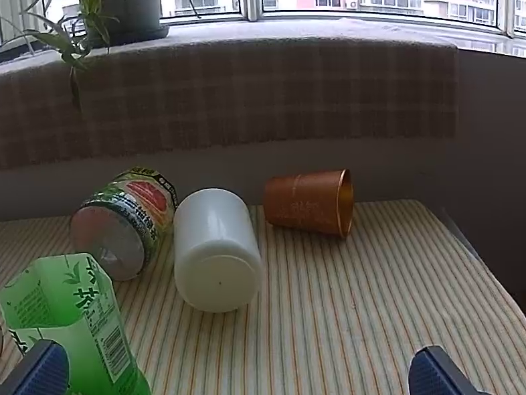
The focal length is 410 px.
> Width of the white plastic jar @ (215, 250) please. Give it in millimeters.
Best guess: 66 millimeters.
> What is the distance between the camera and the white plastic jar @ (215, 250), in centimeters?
31 centimeters or so.
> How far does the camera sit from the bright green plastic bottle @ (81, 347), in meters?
The camera is 0.18 meters from the bright green plastic bottle @ (81, 347).
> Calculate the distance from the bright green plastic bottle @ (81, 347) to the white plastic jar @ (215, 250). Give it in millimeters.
147 millimeters or so.
